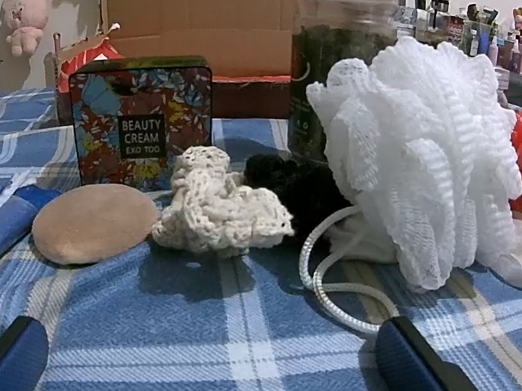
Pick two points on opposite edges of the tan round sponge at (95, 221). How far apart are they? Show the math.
Physical span ≈ 5.4 cm
Opposite edges: (33, 243), (154, 202)
Apparent span = √((154 − 33)² + (243 − 202)²) = 128 px
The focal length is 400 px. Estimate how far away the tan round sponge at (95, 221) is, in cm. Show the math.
Distance = focal length × physical span / apparent span = 400 × 5.4 / 128 = 16.9 cm
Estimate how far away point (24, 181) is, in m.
0.21
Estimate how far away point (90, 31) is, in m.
1.23
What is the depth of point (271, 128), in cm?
27.6
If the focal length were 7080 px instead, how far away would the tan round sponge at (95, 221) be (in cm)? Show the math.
Distance = focal length × physical span / apparent span = 7080 × 5.4 / 128 = 298.7 cm
